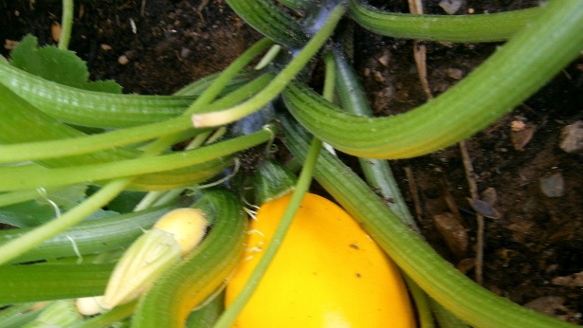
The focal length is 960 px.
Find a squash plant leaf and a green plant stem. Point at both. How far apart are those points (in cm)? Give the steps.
Squash plant leaf: at (57, 65), depth ≈ 68.2 cm
Green plant stem: at (261, 265), depth ≈ 53.2 cm
Gap across the image ≈ 20.2 cm
Depth gap = 68.2 - 53.2 = 15.0 cm
Total distance = √(gap across the image² + depth gap²) = √(20.2² + 15.0²) = 25.2 cm
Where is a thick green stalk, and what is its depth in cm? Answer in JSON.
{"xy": [80, 98], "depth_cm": 57.6}
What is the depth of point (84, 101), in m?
0.576
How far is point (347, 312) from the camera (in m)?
0.580
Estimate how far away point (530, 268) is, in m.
0.627
